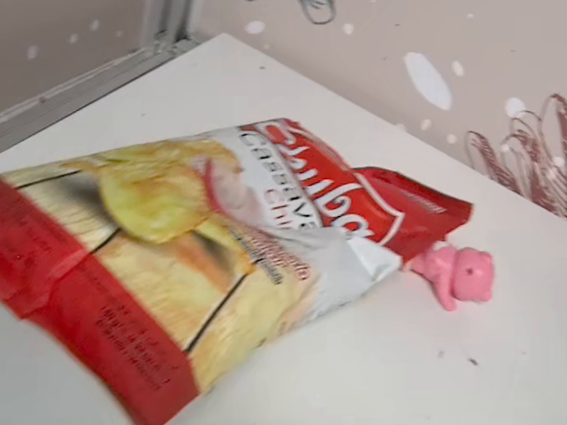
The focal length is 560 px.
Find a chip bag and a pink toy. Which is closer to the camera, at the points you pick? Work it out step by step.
Chip bag: at (169, 250), depth: about 26.3 cm
Pink toy: at (457, 271), depth: about 39.7 cm
Depths: 26.3 < 39.7
Closer to the camera: chip bag
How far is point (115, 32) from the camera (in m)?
0.548
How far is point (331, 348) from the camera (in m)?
0.338
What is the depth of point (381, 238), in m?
0.371
